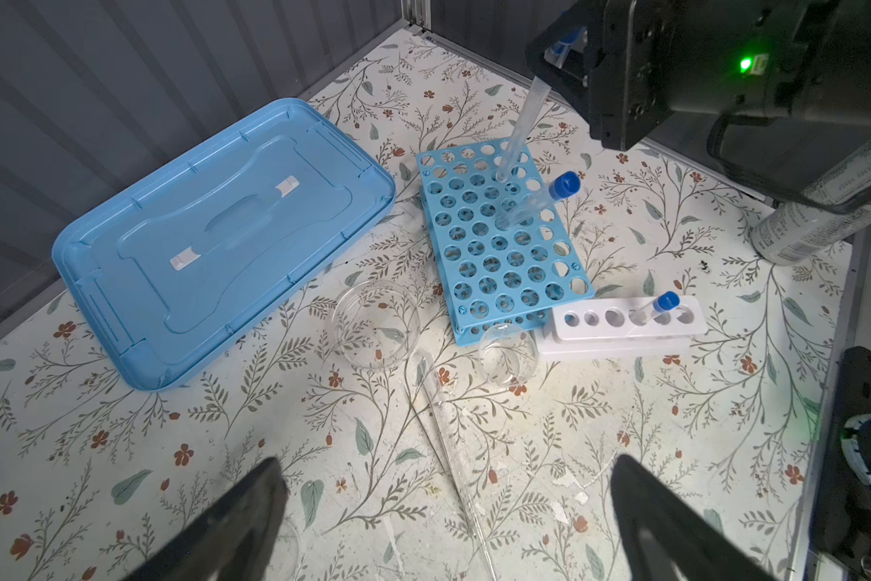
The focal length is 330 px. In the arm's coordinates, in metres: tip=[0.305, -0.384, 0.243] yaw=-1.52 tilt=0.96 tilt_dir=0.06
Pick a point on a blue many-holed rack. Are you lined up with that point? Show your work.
Blue many-holed rack: pixel (512, 272)
Spot straight below the gripper: (445, 476)
Offset right in the image: about 0.065 m
Offset up in the image: about 0.158 m
Image right, in the arm's axes = (cos(yaw), sin(yaw)) = (cos(-1.52), sin(-1.52)) = (0.051, -0.999)
Image up, in the arm's axes = (-sin(yaw), cos(yaw)) = (0.999, 0.051)
Move = offset right * image right + offset up * image up = 0.065 * (0.051, -0.999) + 0.158 * (0.999, 0.051) = (0.161, -0.057) m
Goal = tip + move = (0.305, -0.384) + (0.161, -0.057) = (0.466, -0.441) m
Length of the move = sqrt(0.161^2 + (-0.057)^2) = 0.171 m
Lined up (within 0.02 m)? 0.171 >= 0.02, so no
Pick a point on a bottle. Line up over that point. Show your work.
Bottle: pixel (561, 189)
Spot straight below the gripper: (445, 476)
Offset right in the image: about 0.085 m
Offset up in the image: about 0.167 m
Image right, in the arm's axes = (cos(yaw), sin(yaw)) = (cos(-1.52), sin(-1.52)) = (0.051, -0.999)
Image up, in the arm's axes = (-sin(yaw), cos(yaw)) = (0.999, 0.051)
Move = offset right * image right + offset up * image up = 0.085 * (0.051, -0.999) + 0.167 * (0.999, 0.051) = (0.171, -0.076) m
Goal = tip + move = (0.305, -0.384) + (0.171, -0.076) = (0.476, -0.460) m
Length of the move = sqrt(0.171^2 + (-0.076)^2) = 0.187 m
Lined up to begin with (within 0.02 m)? 0.187 >= 0.02, so no
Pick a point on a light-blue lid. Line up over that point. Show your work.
Light-blue lid: pixel (185, 258)
Spot straight below the gripper: (445, 476)
Offset right in the image: about -0.294 m
Offset up in the image: about 0.206 m
Image right, in the arm's axes = (cos(yaw), sin(yaw)) = (cos(-1.52), sin(-1.52)) = (0.051, -0.999)
Image up, in the arm's axes = (-sin(yaw), cos(yaw)) = (0.999, 0.051)
Move = offset right * image right + offset up * image up = -0.294 * (0.051, -0.999) + 0.206 * (0.999, 0.051) = (0.191, 0.304) m
Goal = tip + move = (0.305, -0.384) + (0.191, 0.304) = (0.496, -0.080) m
Length of the move = sqrt(0.191^2 + 0.304^2) = 0.359 m
Lined up to begin with (within 0.02 m)? 0.359 >= 0.02, so no
